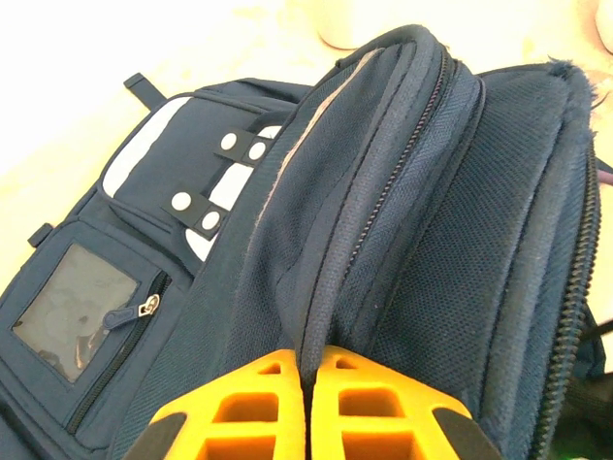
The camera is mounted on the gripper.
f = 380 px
Identify the one closer to the camera: the backpack @ (413, 190) or the point at (102, 321). -> The backpack @ (413, 190).
Say which is nearer to the lens: the point at (149, 150) or the point at (599, 48). -> The point at (149, 150).
Work out how far the point at (102, 321) is from the backpack @ (413, 190). -> 26.9 centimetres.
Need depth of the point at (148, 256) from the camera. -> 29.6 centimetres.
Estimate how far from the lens the point at (375, 189) is. -> 8.4 centimetres.
Report the depth difference of the point at (182, 192) with respect to the point at (431, 188). -> 20.0 centimetres.
The point at (599, 48) and the point at (182, 192): distance? -> 47.7 centimetres.
